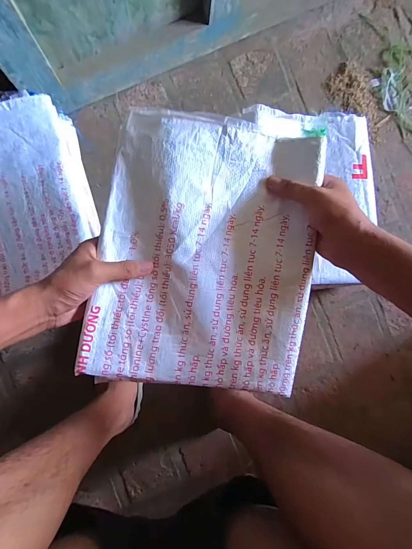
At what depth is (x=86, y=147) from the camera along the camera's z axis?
22.92 inches

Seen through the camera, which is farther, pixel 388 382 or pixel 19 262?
pixel 388 382

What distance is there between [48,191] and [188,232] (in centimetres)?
30.2

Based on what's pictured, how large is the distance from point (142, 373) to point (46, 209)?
1.110 ft

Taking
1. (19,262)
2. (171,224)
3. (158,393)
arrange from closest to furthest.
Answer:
(171,224)
(19,262)
(158,393)

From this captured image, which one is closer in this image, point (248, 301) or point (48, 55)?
point (248, 301)

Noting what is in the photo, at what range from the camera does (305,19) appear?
2.149 feet

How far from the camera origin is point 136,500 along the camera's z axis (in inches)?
23.54

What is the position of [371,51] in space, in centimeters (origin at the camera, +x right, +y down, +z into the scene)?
(37.3, -50.4, 66.4)

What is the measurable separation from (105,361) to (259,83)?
0.65 metres

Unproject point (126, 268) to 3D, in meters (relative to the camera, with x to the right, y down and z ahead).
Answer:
(-0.092, -0.007, 0.342)

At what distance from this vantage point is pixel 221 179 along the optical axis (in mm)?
362

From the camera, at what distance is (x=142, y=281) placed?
0.36m

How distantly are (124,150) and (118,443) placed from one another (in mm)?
594

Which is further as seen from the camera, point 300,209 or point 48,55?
point 48,55

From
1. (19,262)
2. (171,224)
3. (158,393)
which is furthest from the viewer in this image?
(158,393)

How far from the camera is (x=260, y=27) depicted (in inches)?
24.22

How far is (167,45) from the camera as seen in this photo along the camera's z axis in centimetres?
55.3

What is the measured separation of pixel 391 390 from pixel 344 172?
483mm

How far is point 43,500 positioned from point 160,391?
1.245 feet

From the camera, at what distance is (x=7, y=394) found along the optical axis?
1.948 ft

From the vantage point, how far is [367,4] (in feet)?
2.19

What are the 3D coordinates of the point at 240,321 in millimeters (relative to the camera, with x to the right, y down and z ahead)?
(41, 58, 357)
